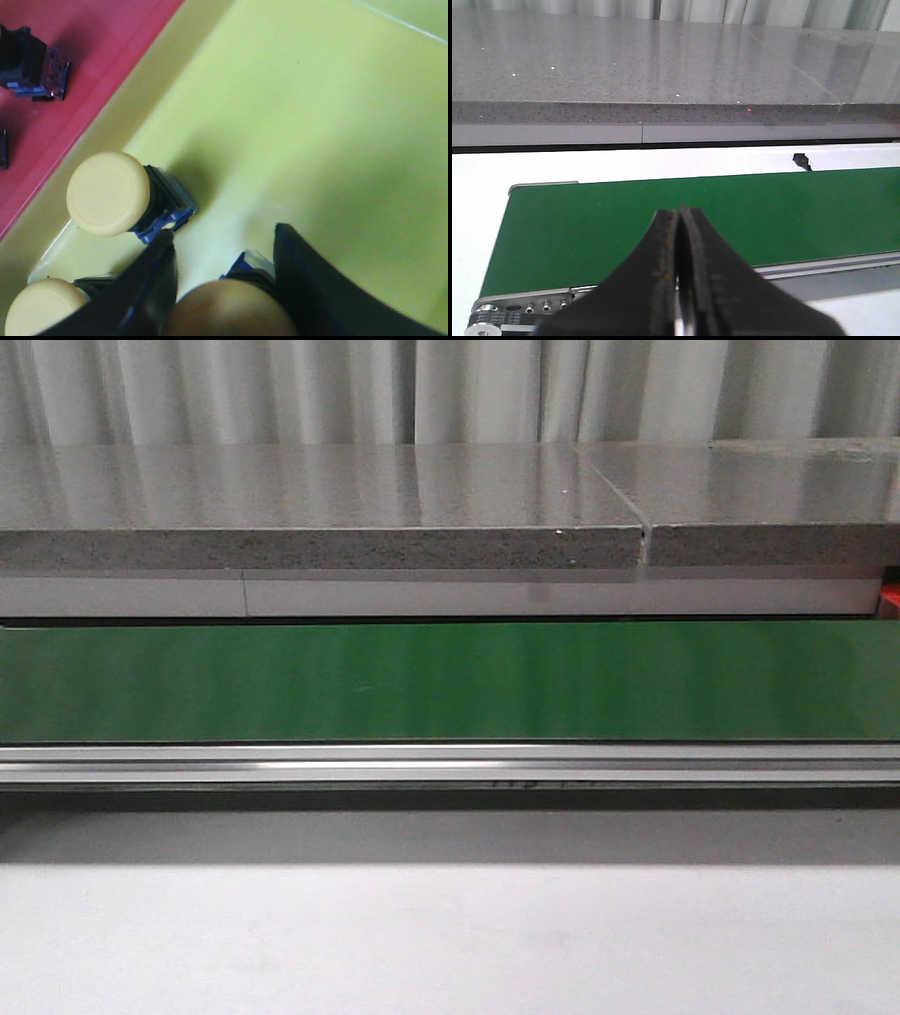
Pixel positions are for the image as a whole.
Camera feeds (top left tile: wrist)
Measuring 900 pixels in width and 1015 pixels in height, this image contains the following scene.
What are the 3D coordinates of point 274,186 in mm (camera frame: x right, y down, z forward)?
(32, 17, 211)

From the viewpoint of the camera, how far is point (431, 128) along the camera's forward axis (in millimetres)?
196

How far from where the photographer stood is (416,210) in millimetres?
189

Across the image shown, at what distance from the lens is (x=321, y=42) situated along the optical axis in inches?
8.81

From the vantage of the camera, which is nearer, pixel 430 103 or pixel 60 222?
pixel 430 103

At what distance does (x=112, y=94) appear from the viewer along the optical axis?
21.7cm

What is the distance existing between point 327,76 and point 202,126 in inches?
3.40

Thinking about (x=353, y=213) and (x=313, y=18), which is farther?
(x=313, y=18)

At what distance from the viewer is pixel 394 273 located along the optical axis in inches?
7.27

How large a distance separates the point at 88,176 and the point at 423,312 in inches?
7.02

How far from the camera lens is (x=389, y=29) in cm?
21.5

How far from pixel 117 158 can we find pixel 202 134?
83 millimetres

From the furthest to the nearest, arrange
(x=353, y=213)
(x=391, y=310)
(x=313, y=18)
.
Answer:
(x=313, y=18), (x=353, y=213), (x=391, y=310)

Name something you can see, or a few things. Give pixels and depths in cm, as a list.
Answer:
- red tray (106, 36): 26.8 cm
- yellow tray (315, 105): 21.5 cm
- yellow button (231, 311): 8.8 cm

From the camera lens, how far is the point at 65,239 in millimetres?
236

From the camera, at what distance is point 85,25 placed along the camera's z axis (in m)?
0.28

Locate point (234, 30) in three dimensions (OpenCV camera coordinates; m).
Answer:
(0.009, -0.091, 0.241)
